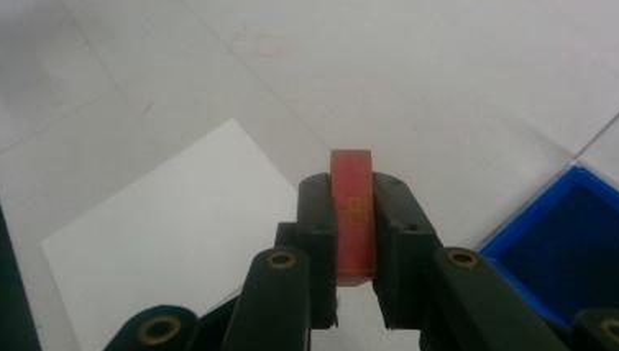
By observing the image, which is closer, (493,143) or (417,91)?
(493,143)

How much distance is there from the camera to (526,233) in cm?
17.7

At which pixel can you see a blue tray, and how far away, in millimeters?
(582,241), 172 millimeters

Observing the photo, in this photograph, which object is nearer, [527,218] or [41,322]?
[527,218]

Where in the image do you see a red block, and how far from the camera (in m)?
[353,212], 0.091 m

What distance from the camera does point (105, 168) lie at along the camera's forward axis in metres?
0.25

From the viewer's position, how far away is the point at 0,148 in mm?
276

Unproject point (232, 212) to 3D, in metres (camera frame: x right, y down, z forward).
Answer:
(-0.048, 0.023, 0.222)

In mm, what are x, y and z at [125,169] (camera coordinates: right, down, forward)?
(-128, -4, 251)

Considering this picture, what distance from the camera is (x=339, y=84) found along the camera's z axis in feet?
0.87

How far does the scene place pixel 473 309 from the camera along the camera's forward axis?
5.5 centimetres

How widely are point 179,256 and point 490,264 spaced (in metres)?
0.18

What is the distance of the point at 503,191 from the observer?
8.12 inches

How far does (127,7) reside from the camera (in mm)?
350

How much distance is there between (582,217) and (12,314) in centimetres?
32.1

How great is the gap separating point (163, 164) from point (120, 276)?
77 millimetres

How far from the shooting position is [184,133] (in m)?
0.26

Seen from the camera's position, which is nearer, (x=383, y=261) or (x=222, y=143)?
(x=383, y=261)

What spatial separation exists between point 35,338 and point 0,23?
32.3cm
